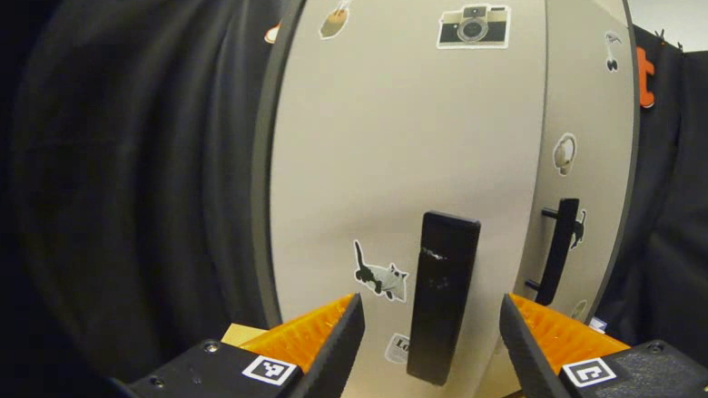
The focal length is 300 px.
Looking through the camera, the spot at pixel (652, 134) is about 64 cm away.
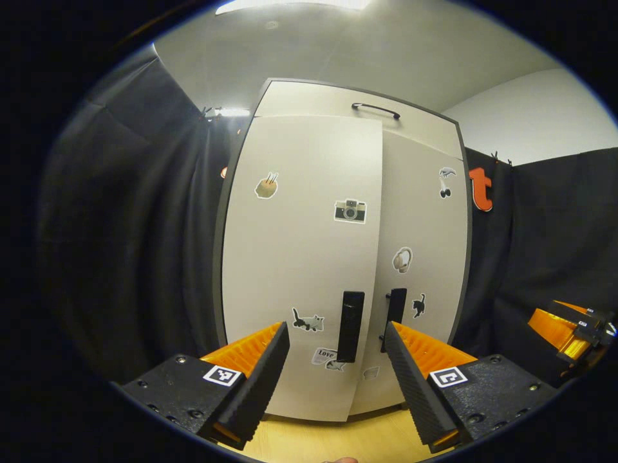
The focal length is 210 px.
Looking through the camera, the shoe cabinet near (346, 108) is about 32 cm away.
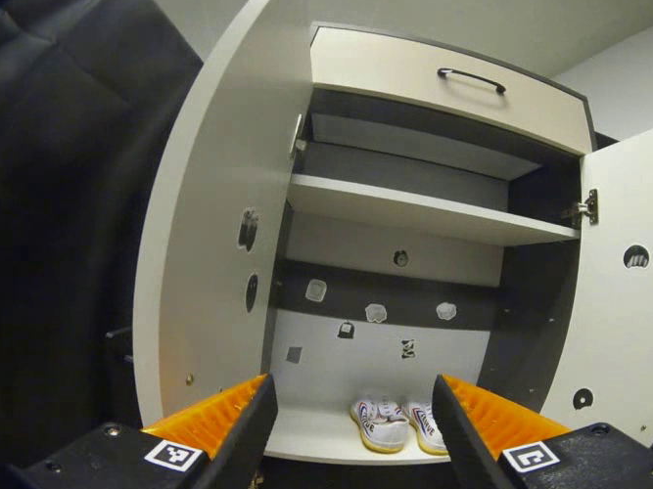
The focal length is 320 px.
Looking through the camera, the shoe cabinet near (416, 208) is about 44 cm away.
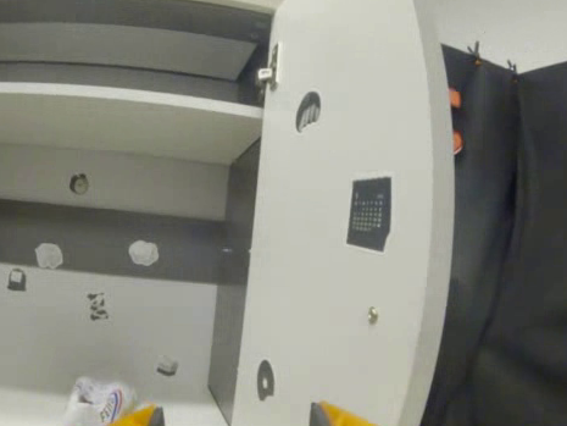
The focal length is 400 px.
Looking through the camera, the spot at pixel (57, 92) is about 33 cm away.
